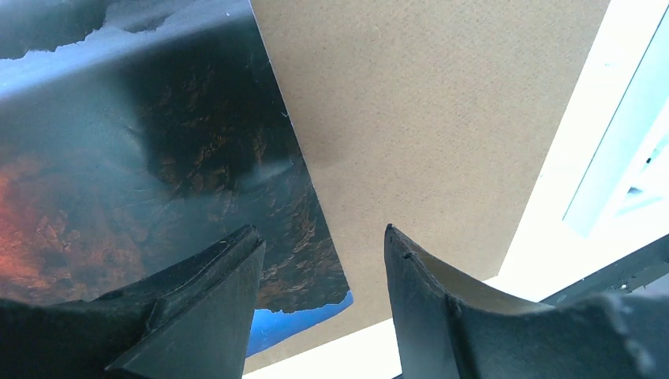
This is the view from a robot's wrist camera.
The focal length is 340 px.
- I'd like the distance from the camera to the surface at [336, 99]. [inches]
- 6.1 in, roughly.
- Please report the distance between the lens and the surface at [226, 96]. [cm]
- Roughly 13.6 cm from the viewpoint.
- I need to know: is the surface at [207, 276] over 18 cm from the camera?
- no
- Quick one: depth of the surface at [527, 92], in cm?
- Looks like 19.8 cm.
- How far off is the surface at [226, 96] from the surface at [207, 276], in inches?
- Estimated: 3.1 in.
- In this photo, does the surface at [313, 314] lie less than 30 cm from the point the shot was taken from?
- yes
